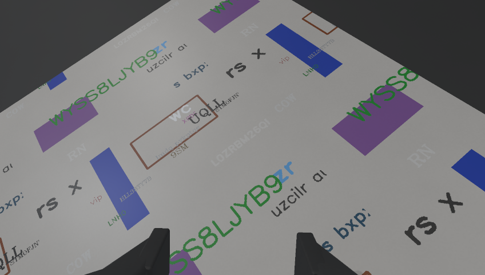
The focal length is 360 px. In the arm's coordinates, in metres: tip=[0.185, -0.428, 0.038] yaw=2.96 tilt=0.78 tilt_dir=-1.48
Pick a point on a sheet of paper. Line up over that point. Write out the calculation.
Sheet of paper: at (241, 152)
Going straight down, the gripper lands at: (245, 266)
Error right in the image ≈ -0.002 m
Error up in the image ≈ 0.048 m
Image right, in the arm's axes = (cos(yaw), sin(yaw)) = (cos(2.96), sin(2.96)) = (-0.984, 0.181)
Image up, in the arm's axes = (-sin(yaw), cos(yaw)) = (-0.181, -0.984)
Move = error right × image right + error up × image up = -0.002 × (-0.984, 0.181) + 0.048 × (-0.181, -0.984) = (-0.007, -0.048) m
Goal = tip + move = (0.185, -0.428) + (-0.007, -0.048) = (0.178, -0.476) m
Length of the move = √((-0.007)² + (-0.048)²) = 0.049 m
Lined up before the move (within 0.02 m)? 0.049 ≥ 0.02, so no
